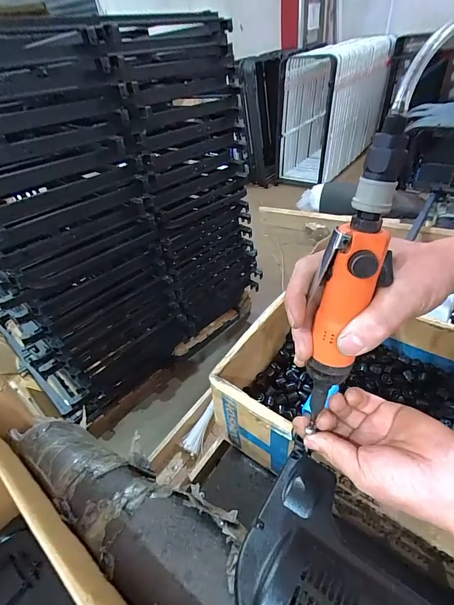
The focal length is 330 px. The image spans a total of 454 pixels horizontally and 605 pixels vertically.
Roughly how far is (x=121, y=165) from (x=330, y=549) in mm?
1115

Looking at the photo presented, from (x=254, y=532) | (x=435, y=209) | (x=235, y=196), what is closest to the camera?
(x=254, y=532)

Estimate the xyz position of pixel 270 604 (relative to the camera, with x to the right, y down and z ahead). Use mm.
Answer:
(37, 255, 276)

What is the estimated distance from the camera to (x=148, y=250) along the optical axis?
1253 mm

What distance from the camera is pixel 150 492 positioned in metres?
0.412

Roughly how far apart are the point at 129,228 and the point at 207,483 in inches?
33.70

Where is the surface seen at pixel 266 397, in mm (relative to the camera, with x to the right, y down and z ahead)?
(78, 188, 644)

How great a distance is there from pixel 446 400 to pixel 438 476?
1.394 ft

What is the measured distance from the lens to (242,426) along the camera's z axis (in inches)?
21.15

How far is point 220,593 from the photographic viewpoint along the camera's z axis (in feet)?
1.068

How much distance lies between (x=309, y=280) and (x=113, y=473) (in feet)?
1.203

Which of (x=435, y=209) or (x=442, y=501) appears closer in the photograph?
(x=442, y=501)

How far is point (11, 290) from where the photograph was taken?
3.241 ft

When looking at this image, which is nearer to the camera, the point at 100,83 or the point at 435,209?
the point at 435,209

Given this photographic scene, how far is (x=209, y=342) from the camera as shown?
5.541 feet

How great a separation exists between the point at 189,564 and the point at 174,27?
4.727 ft

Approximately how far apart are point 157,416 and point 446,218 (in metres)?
1.308

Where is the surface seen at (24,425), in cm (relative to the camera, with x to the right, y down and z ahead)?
(-31.7, 19.2, 51.2)

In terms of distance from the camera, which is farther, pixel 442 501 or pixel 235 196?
pixel 235 196

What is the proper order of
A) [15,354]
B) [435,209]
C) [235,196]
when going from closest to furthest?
1. [435,209]
2. [235,196]
3. [15,354]

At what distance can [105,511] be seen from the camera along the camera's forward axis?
1.280 ft

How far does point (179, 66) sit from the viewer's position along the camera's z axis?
1.223 meters

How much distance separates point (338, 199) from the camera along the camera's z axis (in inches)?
43.88
